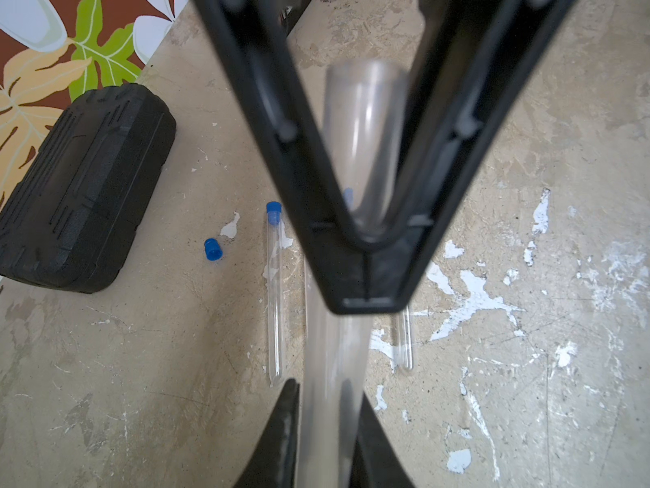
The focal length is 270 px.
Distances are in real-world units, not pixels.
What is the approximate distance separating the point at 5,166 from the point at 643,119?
2.380 ft

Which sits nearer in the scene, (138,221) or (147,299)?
(147,299)

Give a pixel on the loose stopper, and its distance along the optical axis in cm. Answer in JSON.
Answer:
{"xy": [212, 249], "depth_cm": 28.3}

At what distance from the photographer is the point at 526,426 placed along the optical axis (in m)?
0.185

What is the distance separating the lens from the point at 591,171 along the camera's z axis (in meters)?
0.234

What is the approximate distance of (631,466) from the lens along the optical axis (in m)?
0.168

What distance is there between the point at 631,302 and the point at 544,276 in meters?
0.052

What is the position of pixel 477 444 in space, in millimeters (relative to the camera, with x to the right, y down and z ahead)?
(103, 127, 188)

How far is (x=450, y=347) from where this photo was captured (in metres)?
0.212

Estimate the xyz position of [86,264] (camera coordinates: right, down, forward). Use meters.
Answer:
(-0.247, 0.020, 0.279)

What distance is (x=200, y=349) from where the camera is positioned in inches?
10.27

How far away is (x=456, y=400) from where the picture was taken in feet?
0.654

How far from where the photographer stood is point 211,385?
24.6 cm

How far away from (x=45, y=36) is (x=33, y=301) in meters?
0.346

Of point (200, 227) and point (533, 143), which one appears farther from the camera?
point (200, 227)

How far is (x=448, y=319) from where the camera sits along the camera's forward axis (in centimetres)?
22.0

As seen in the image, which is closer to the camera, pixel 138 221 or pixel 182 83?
pixel 138 221

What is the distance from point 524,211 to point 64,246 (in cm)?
42.9
